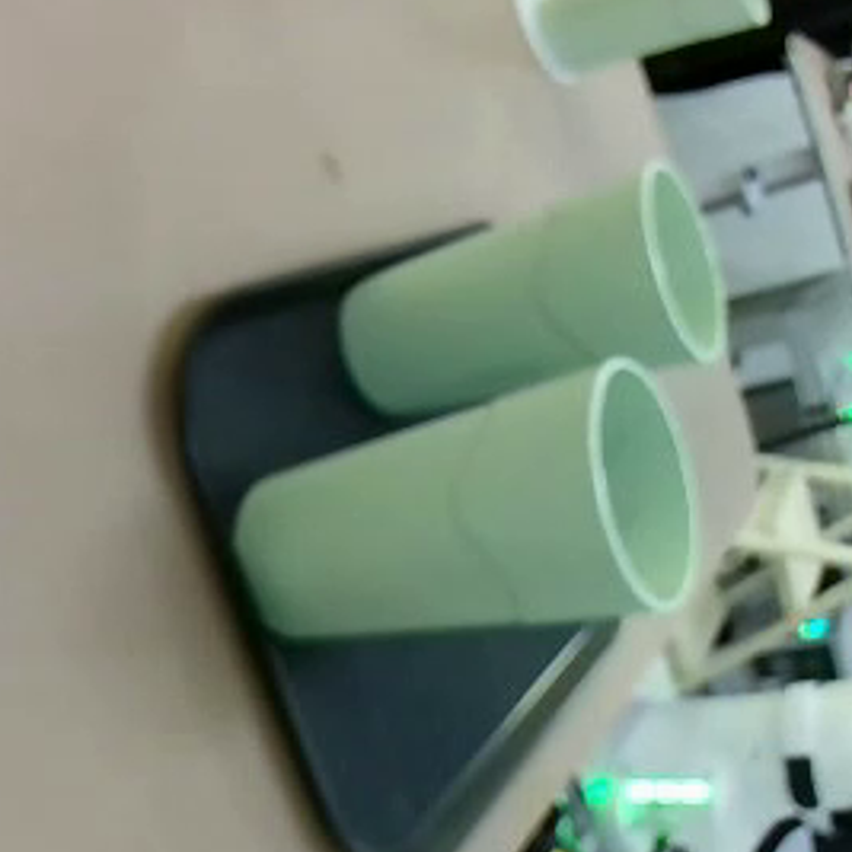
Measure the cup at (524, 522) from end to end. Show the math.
Actual size ≈ 17.2 cm
Endpoints: (260, 613), (692, 466)
Size in the image = √((692 − 260)² + (613 − 466)²) = 456 px
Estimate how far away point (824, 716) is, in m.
0.950
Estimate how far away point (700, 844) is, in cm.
100.3
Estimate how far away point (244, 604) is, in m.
0.434
